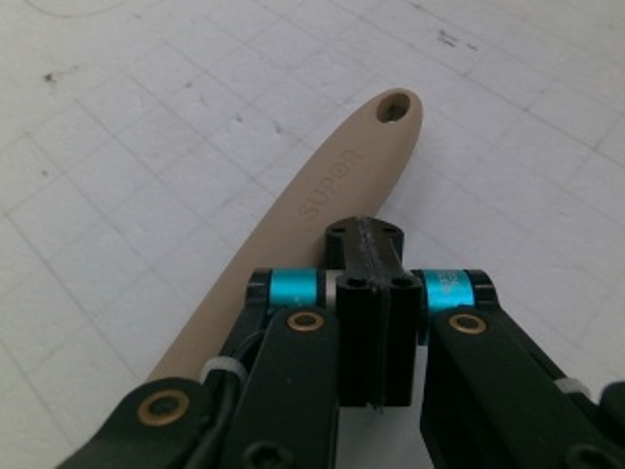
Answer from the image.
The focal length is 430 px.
Work out whether point (403, 215) or point (483, 55) is the more distant one.
point (483, 55)
Work out whether point (92, 362) or point (461, 96) is the more distant one.
point (461, 96)
Work out whether point (266, 67) or point (231, 256) is the more distant one.
point (266, 67)
Give the depth of point (372, 268) relative to the camera.
roughly 7.7 cm
How far apart, point to point, are point (483, 55) and point (231, 256)?
roughly 11.4 cm
Determine the distance from point (403, 215) to point (461, 96).
roughly 5.2 cm
